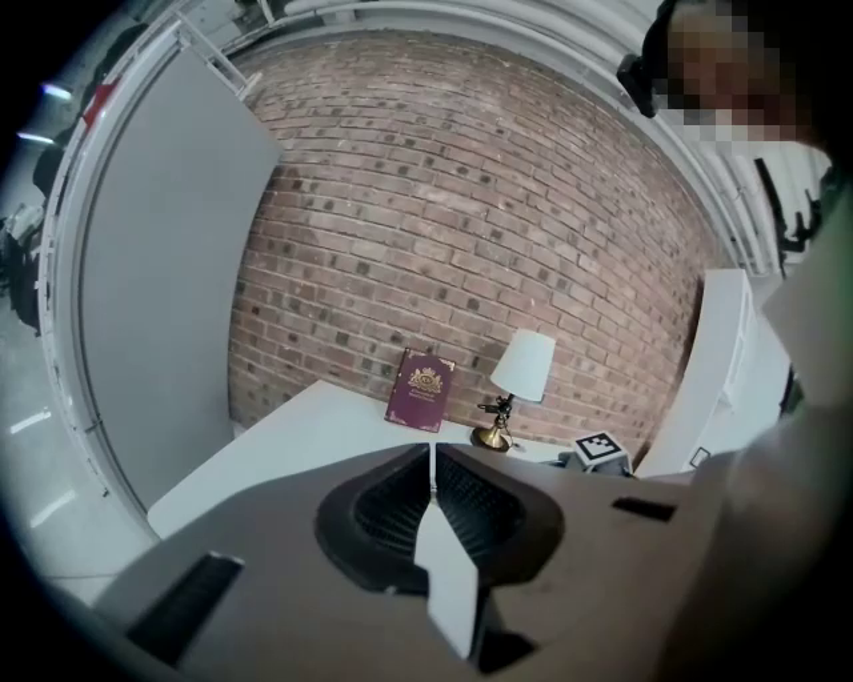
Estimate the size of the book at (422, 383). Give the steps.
Real size ≈ 21.7 cm
Opposite edges: (411, 427), (430, 355)
Size in the image = √((430 − 411)² + (427 − 355)²) = 74 px
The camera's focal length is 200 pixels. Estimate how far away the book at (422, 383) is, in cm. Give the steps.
Depth = focal length × real size ÷ size in the image = 200 × 21.7 ÷ 74 = 58.6 cm
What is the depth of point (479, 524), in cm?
6.7
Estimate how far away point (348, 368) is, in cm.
64.7
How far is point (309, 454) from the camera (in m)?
0.349
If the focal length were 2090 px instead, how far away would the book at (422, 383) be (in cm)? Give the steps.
Depth = focal length × real size ÷ size in the image = 2090 × 21.7 ÷ 74 = 612.9 cm
